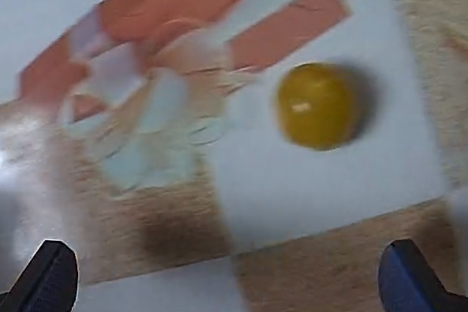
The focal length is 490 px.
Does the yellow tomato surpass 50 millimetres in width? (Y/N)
N
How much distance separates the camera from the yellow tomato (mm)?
approx. 123 millimetres
